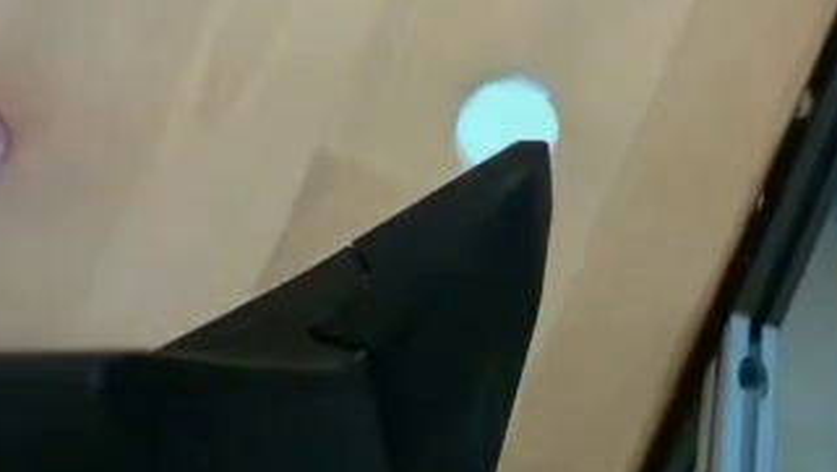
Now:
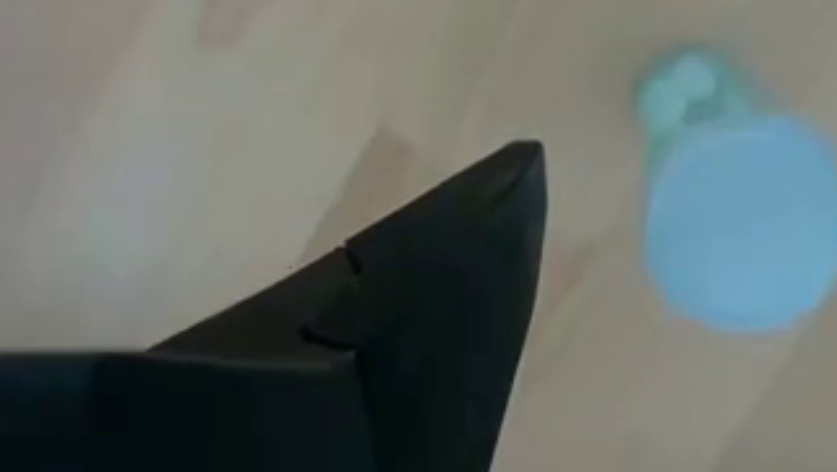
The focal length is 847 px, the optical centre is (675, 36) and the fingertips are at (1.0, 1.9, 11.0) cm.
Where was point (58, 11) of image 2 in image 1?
[115, 115]
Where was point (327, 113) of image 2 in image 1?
[283, 151]
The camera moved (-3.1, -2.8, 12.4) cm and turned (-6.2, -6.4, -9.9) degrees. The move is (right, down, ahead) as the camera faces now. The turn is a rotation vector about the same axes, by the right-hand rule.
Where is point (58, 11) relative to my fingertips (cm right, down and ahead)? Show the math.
Same point in image 1: (115, 115)
Lens distortion: small
With the camera's turn undone = (115, 115) rotated by (6.2, 6.4, 9.9) degrees = (244, -62)
Parallax in x = 244 - 58 = 186 px
Pixels from centre = 244 - 675 = -431 px
Depth = (focal length * move right - pixels from centre * move ahead) / parallax = (847 * (-3.1) - (-431) * 12.4) / 186 = (-2625.7 - (-5344.4)) / 186 = 2718.7 / 186 = 14.6 cm
Right of the camera ~ -10.8 cm
Down from the camera ~ -0.4 cm
Offset = (right, down, depth) - fingertips = (-10.8, -0.4, 14.6) - (1.0, 1.9, 11.0) = (-11.8, -2.3, 3.6) cm
Would the fingertips close on that exact spot? no
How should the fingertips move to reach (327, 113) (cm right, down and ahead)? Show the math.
Same point in image 1: (283, 151)
Lens distortion: small
With the camera's turn undone = (283, 151) rotated by (6.2, 6.4, 9.9) degrees = (388, -2)
Parallax in y = -2 - 113 = -115 px
Pixels from centre = -2 - 36 = -38 px
Depth = (focal length * move down - pixels from centre * move ahead) / parallax = (847 * (-2.8) - (-38) * 12.4) / (-115) = (-2371.6 - (-471.2)) / (-115) = -1900.4 / (-115) = 16.5 cm
Right of the camera = (x - centre x) * depth / focal length = (327 - 675) * 16.5 / 847 = -6.8 cm
Down from the camera = (y - centre y) * depth / focal length = (113 - 36) * 16.5 / 847 = 1.5 cm
Offset = (right, down, depth) - fingertips = (-6.8, 1.5, 16.5) - (1.0, 1.9, 11.0) = (-7.8, -0.4, 5.5) cm
Would the fingertips close on that exact spot? no
